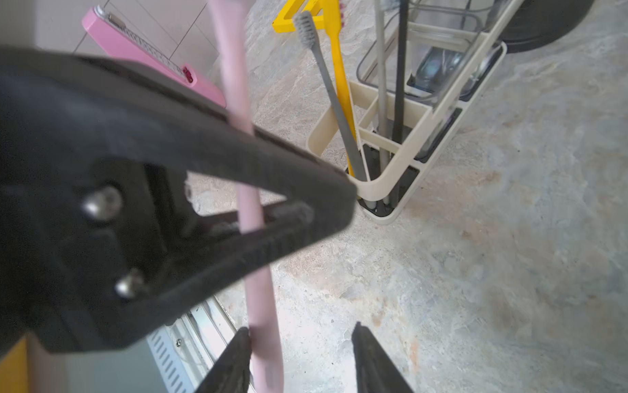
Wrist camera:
**Give the depth of point (411, 152) relative to the camera.
[A] 19.0 cm
[B] 27.7 cm**
A

**Given point (362, 287) and point (362, 22), return the one farther from the camera.
[A] point (362, 287)
[B] point (362, 22)**
B

**Judging from the image, how far is point (480, 119) from point (286, 57)?
[A] 53.6 cm
[B] 33.5 cm**
B

**Point (362, 22) and point (411, 152): distance?
[A] 5.8 cm
[B] 17.7 cm
[C] 30.9 cm
[D] 10.2 cm**
C

